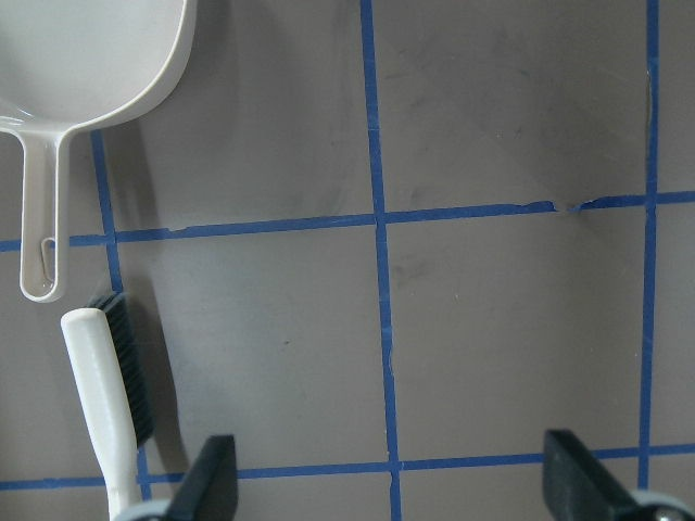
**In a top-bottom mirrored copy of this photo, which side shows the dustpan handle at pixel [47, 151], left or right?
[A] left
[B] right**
[A] left

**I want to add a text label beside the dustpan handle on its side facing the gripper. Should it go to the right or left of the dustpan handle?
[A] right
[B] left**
[A] right

